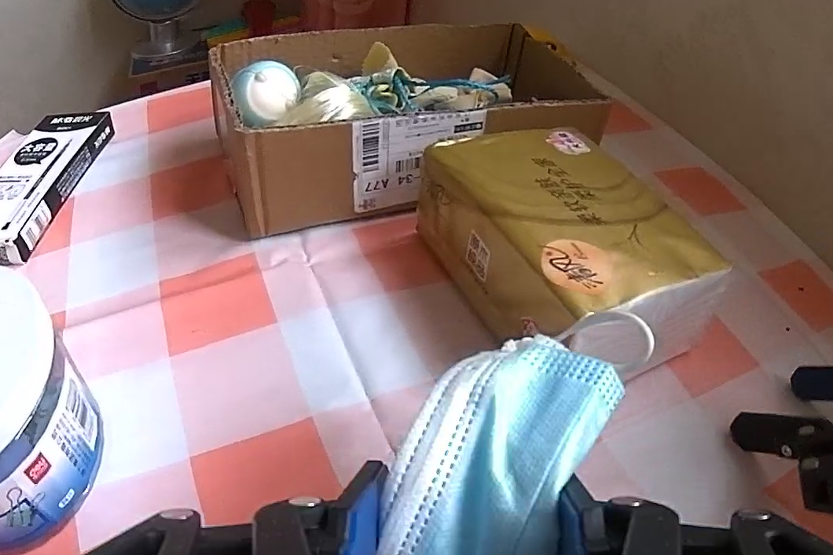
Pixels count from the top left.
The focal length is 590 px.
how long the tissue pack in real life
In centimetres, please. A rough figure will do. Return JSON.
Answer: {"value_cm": 16}
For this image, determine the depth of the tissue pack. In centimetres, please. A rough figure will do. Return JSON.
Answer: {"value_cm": 24}
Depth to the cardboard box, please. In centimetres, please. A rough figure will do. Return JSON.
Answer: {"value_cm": 29}
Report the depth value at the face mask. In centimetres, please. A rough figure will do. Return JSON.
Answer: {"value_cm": 13}
